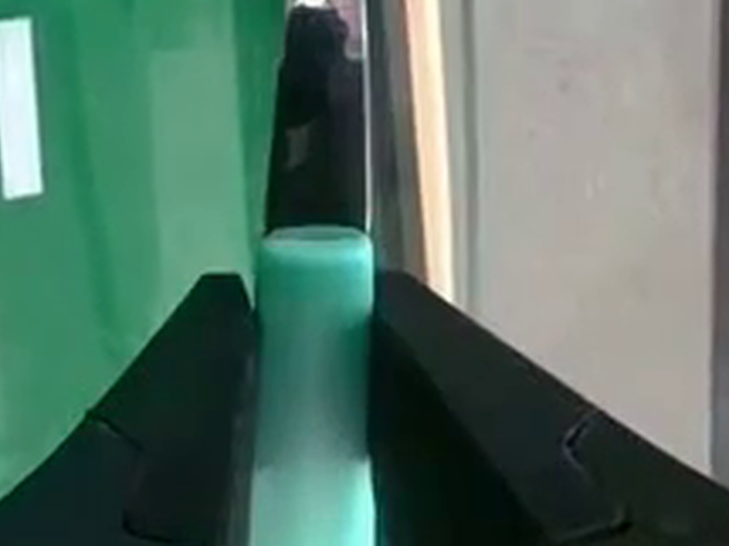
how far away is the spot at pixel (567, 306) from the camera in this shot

Around 155.7 cm

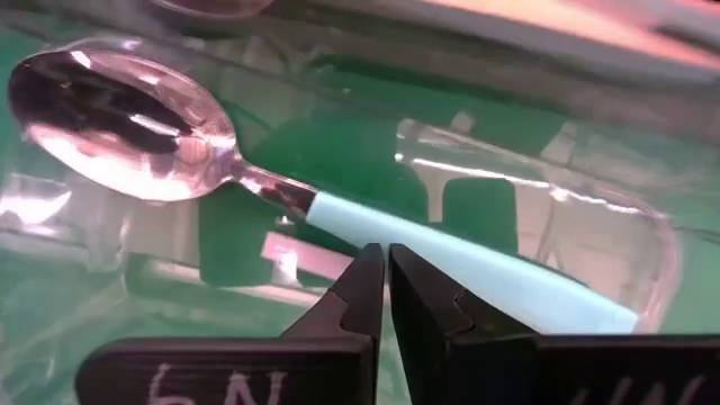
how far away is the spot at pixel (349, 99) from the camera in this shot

Around 12.3 cm

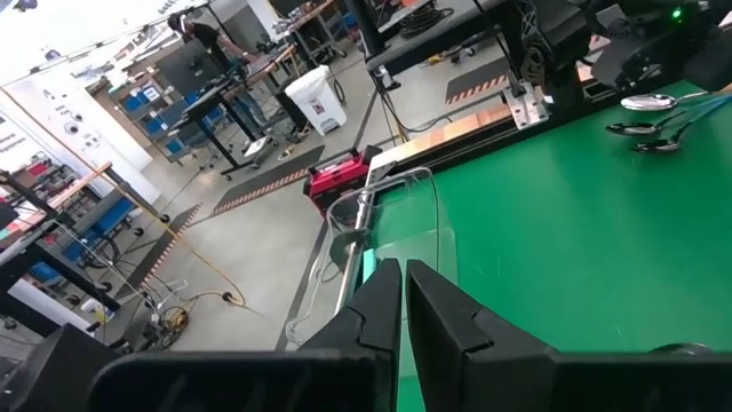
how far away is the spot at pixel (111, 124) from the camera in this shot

Around 505.7 cm

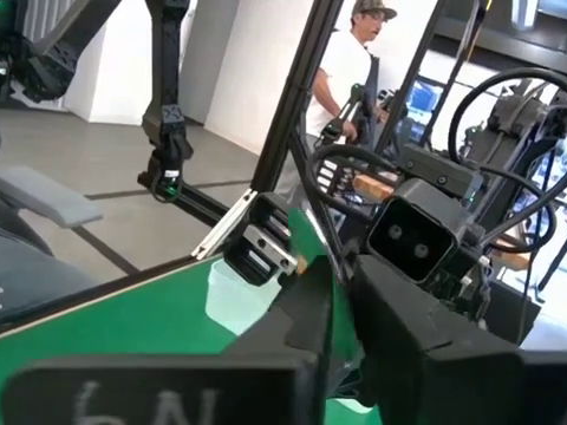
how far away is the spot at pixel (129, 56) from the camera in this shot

Around 339.4 cm

